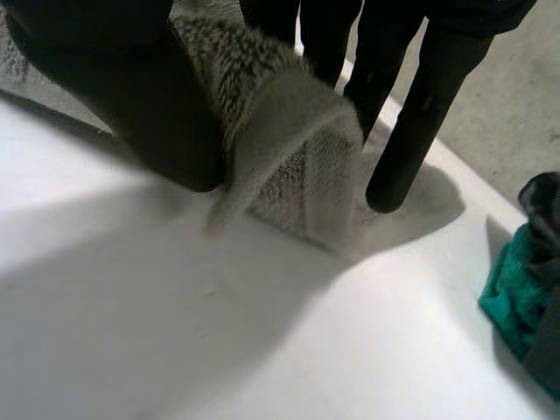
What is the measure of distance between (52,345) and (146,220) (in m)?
0.052

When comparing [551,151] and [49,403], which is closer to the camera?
[49,403]

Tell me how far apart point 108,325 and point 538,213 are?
1.014 ft

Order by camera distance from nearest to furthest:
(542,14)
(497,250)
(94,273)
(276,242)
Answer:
(94,273), (276,242), (497,250), (542,14)

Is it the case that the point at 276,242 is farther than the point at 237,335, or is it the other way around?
the point at 276,242

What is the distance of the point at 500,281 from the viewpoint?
9.43 inches

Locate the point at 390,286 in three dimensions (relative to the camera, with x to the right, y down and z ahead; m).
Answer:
(0.061, 0.043, 0.186)

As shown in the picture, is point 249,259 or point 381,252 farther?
point 381,252

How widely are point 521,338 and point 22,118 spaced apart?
0.274 metres

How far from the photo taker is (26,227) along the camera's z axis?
0.103 m

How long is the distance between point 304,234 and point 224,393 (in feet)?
0.276

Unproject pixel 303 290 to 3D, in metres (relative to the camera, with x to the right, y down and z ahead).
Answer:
(0.011, 0.036, 0.148)

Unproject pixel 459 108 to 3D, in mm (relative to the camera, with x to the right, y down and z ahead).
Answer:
(290, -156, 543)

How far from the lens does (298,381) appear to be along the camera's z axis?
0.384 ft

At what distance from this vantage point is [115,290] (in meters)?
0.104

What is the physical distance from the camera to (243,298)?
128 millimetres

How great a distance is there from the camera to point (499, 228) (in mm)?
380

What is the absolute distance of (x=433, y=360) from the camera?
0.534 feet

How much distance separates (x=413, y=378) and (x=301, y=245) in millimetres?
75

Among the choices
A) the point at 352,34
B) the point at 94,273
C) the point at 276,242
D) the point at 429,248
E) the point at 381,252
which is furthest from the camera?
the point at 352,34

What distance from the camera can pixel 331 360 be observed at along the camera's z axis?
0.430 ft

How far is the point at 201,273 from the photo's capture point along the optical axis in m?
0.126

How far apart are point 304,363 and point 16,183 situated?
0.377 ft
